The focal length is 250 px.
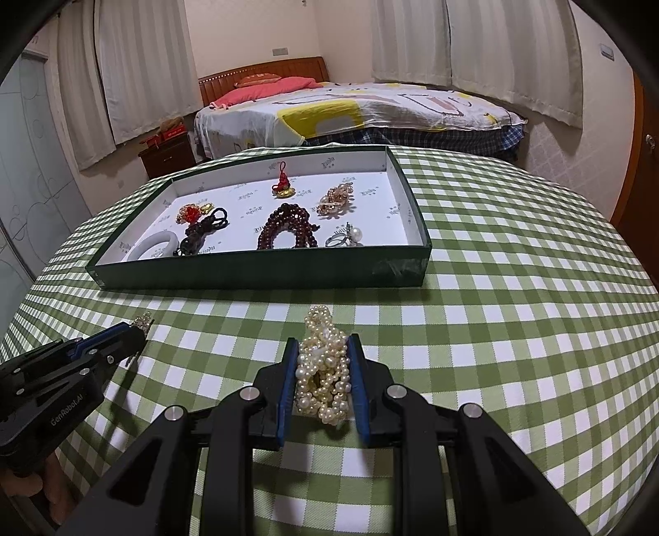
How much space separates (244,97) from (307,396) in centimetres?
219.1

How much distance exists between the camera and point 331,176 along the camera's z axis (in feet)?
0.989

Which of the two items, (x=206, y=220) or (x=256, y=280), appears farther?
(x=206, y=220)

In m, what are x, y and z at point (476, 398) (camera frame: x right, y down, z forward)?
(0.082, 0.061, 0.104)

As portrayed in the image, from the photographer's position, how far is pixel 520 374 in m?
0.106

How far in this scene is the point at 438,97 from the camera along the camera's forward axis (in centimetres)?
80.6

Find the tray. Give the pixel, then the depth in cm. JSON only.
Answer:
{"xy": [255, 276], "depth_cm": 16.7}

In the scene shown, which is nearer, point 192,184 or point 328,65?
point 192,184

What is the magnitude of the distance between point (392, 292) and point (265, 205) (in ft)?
0.577

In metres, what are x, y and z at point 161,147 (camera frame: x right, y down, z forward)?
(-1.327, -1.130, 1.571)

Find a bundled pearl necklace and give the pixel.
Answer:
[323,371]

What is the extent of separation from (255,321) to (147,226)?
0.849 ft

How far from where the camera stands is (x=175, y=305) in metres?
0.178

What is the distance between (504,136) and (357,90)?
78.5cm

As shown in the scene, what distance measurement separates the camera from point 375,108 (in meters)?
0.548

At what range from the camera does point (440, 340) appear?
0.132 metres

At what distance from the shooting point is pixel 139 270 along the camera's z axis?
0.174m

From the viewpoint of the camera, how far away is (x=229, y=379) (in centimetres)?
13.2
